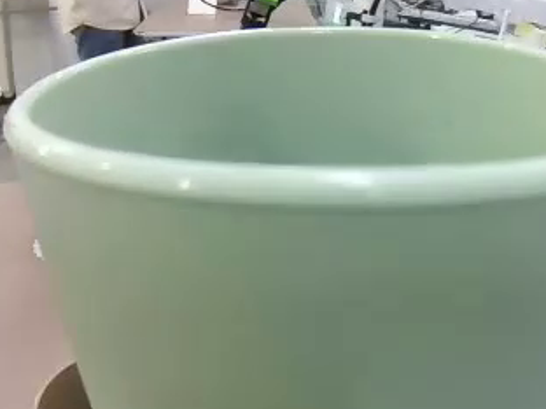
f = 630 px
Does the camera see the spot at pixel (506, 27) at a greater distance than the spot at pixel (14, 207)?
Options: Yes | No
Yes

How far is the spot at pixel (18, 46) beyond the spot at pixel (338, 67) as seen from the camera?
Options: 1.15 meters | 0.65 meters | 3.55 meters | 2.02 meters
3.55 meters

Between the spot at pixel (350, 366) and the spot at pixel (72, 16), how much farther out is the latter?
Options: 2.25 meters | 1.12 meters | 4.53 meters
2.25 meters

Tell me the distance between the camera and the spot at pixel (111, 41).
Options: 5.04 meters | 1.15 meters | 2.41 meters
2.41 meters

